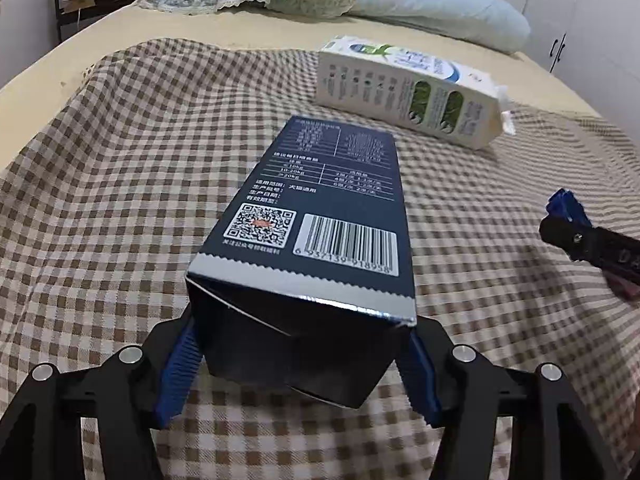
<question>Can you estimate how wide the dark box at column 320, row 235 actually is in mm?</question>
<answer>63 millimeters</answer>
